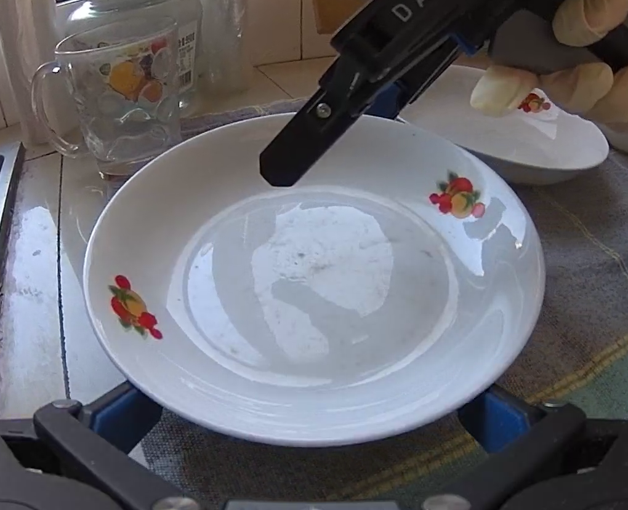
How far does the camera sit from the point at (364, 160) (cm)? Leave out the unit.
22.2
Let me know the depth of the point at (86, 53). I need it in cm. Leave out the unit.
21.3
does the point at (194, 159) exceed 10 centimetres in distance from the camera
Yes
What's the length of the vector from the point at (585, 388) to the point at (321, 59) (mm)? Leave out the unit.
441
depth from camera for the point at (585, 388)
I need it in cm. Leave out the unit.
16.9
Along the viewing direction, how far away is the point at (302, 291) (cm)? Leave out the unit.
18.6
